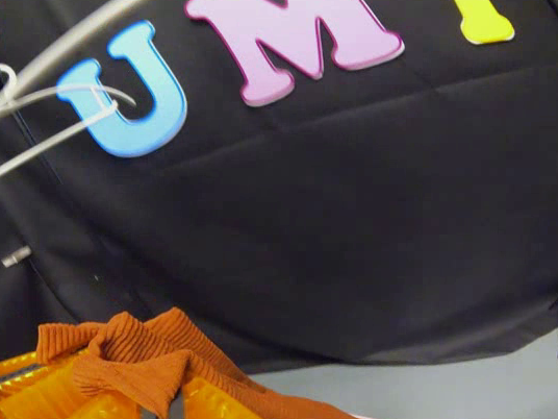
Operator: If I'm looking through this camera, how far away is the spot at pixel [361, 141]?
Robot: 0.605 metres
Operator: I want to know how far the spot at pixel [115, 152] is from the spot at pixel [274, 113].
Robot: 0.359 metres
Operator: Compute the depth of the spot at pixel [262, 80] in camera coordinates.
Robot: 0.566 metres
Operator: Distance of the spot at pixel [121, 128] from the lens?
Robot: 0.628 metres
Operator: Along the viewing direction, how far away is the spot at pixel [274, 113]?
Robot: 0.593 metres
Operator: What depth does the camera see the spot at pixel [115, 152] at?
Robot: 0.652 metres
